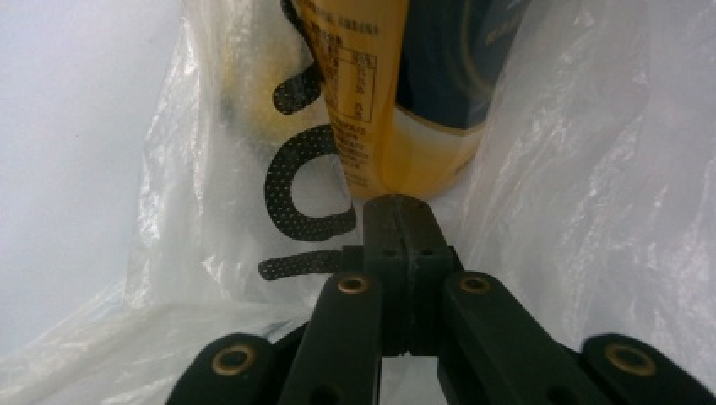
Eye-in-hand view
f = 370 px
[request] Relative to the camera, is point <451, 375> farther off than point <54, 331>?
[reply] no
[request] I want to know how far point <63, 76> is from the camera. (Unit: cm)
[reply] 14.3 cm, roughly.
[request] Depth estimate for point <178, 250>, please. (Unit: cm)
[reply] About 10.3 cm from the camera.
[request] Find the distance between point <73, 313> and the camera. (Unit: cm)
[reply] Looks like 11.0 cm.
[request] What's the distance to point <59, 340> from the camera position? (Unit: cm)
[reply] 9.4 cm, roughly.
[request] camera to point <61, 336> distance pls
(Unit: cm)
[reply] 9.6 cm.
